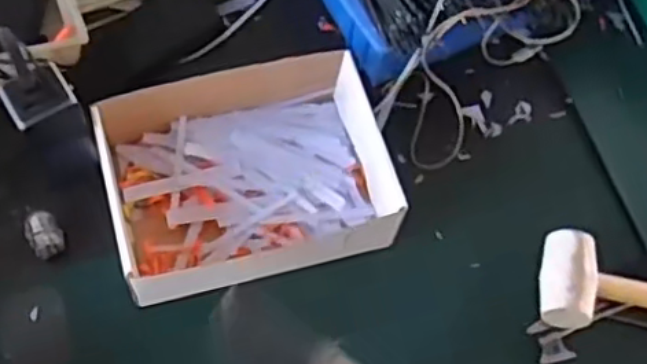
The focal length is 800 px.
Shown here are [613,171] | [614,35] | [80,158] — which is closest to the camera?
[80,158]

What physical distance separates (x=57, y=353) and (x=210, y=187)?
202mm

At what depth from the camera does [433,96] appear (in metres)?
0.812

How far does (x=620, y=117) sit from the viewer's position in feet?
2.695

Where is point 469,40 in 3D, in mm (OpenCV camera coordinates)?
(129, -127, 741)

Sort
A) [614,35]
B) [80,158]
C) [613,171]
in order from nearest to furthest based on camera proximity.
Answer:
[80,158], [613,171], [614,35]

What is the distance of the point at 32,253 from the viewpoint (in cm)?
70.3

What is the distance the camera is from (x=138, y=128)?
74.9cm

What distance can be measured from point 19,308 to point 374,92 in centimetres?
40.2

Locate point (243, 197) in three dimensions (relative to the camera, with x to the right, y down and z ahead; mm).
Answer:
(-75, 14, 735)

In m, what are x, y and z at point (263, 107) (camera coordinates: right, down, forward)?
(-0.061, -0.073, 0.786)

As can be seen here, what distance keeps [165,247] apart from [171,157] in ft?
0.283

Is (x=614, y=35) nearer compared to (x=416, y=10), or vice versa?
(x=416, y=10)

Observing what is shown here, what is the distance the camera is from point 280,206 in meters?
0.736

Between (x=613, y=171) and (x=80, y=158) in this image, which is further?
(x=613, y=171)

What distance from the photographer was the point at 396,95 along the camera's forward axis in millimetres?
820

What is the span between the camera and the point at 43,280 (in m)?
0.694

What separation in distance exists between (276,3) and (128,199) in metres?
0.269

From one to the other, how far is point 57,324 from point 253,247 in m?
0.188

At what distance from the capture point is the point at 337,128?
787 millimetres

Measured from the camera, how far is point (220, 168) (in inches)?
29.20

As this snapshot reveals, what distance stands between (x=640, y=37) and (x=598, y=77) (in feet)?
0.242
